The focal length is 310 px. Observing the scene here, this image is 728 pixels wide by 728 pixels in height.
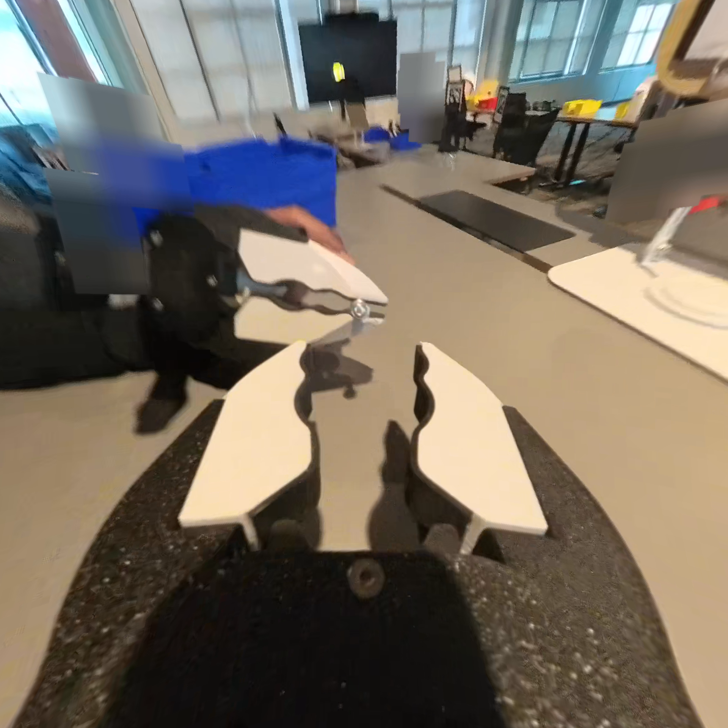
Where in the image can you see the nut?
(359, 311)

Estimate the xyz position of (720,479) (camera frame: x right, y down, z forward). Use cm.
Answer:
(20.3, 6.6, 17.4)

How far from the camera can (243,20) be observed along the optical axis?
4897mm

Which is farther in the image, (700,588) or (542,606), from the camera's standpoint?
(700,588)

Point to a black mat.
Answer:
(496, 220)

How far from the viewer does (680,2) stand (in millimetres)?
271

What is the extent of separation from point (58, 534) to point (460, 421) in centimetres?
23.3

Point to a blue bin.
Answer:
(260,177)

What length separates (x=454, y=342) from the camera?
10.62 inches

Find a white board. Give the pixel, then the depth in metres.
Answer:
[630,287], 0.306 metres

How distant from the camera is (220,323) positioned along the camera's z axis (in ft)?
0.626

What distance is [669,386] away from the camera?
221 mm

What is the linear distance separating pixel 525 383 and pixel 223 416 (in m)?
0.218

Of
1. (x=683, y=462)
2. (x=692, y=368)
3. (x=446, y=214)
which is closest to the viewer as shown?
(x=683, y=462)

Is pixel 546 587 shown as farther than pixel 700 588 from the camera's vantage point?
No

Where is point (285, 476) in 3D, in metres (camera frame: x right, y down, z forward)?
(-0.018, 0.025, 0.069)

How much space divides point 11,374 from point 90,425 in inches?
3.20

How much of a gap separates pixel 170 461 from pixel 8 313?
0.351 feet

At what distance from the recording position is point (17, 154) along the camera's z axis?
3186mm

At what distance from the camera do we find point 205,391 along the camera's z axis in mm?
244

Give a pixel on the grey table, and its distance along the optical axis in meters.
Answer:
[492, 374], 0.240 meters

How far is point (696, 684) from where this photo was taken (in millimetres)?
120
